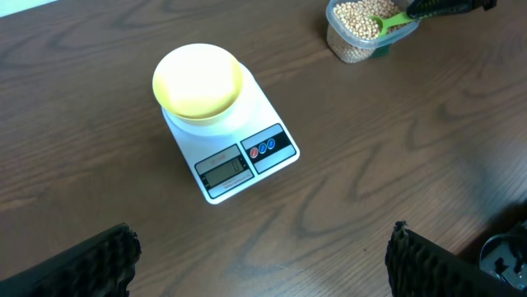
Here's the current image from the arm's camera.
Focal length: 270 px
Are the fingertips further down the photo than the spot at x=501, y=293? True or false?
False.
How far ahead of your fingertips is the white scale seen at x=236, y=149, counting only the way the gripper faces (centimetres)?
27.4 cm.
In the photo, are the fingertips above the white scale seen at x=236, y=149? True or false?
False.
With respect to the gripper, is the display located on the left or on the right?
Left.
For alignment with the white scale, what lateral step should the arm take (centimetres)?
Left by 4.1 cm.
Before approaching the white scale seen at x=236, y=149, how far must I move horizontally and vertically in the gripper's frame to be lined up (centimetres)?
Left by 4.1 cm and down by 9.8 cm.
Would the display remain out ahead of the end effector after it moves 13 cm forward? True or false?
True.
